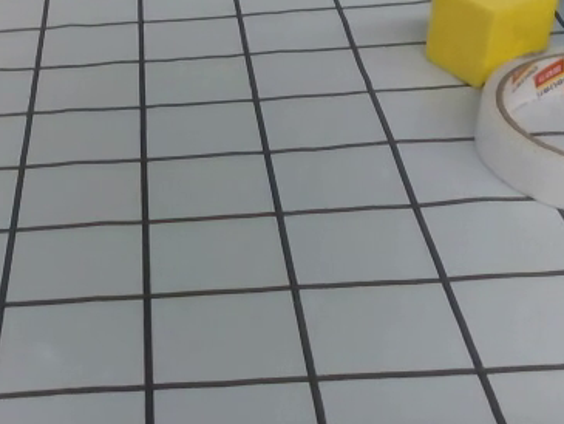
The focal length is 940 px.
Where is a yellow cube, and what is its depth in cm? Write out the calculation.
Pixel: (493, 13)
Opposite edges: (432, 12), (548, 39)
Size in pixels = √((548 − 432)² + (39 − 12)²) = 119 px
Physical size ≈ 4.9 cm
Distance = focal length × physical size ÷ size in pixels = 940 × 4.9 ÷ 119 = 38.7 cm
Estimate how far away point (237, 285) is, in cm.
32.0
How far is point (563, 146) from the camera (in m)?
0.372
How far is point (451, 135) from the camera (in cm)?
38.3
